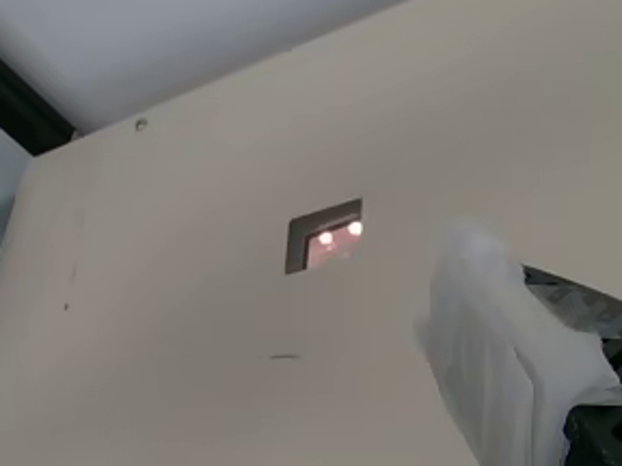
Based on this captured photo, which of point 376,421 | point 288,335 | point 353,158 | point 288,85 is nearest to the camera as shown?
point 376,421

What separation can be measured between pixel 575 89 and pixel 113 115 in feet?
1.699

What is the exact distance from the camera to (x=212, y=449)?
22.22 inches

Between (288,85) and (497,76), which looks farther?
(288,85)

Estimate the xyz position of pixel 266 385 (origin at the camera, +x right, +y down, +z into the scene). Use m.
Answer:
(-0.031, 0.104, 0.573)

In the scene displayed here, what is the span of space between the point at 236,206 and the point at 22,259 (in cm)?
25.6

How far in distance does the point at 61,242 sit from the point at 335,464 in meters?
0.399

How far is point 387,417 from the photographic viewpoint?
1.681 feet

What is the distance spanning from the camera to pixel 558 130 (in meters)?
0.569

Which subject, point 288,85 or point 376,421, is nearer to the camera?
point 376,421

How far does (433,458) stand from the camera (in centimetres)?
48.4

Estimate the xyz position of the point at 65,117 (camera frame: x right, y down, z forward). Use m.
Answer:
(-0.272, -0.128, 0.927)

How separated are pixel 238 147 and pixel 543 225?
0.954ft

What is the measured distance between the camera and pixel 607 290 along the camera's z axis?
1.607 feet

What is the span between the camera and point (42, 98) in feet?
2.959

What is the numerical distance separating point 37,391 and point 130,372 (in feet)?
0.340

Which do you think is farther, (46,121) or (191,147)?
(46,121)

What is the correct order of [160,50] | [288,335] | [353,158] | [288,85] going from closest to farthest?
[288,335] < [353,158] < [288,85] < [160,50]

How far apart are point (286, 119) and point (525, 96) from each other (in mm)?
205

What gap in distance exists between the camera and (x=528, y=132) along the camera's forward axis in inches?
22.91

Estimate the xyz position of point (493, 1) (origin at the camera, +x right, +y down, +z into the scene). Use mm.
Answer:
(136, -174, 670)

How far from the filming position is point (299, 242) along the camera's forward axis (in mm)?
632

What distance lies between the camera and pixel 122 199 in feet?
2.549
